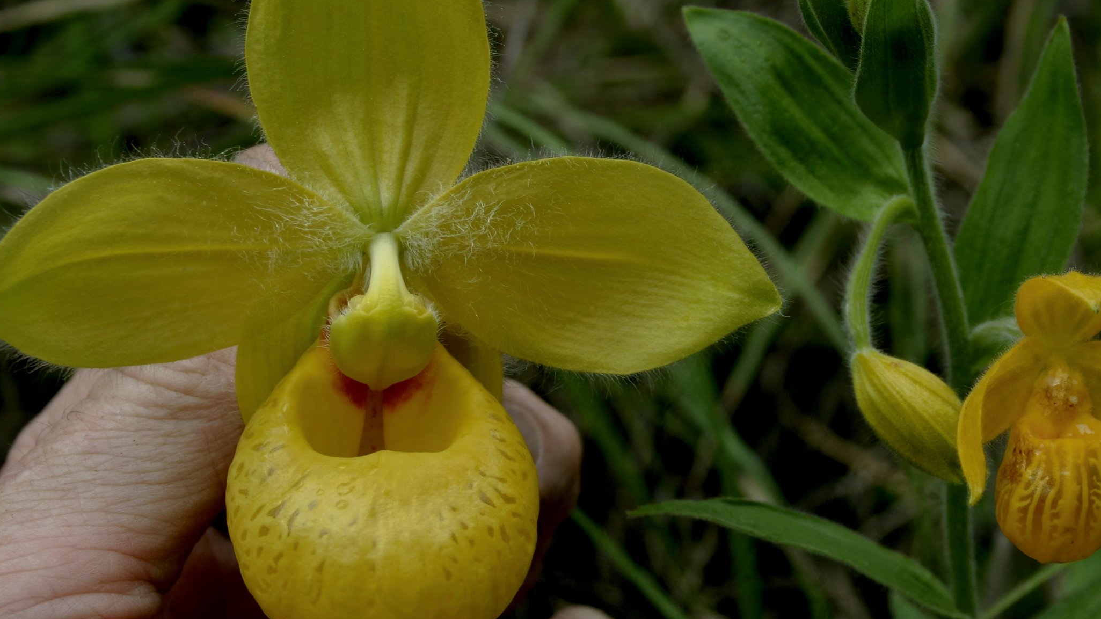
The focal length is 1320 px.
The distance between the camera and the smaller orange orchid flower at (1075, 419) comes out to 6.4 in.
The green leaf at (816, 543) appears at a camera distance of 7.0 in.
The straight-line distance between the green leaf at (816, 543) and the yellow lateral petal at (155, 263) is 3.7 in.
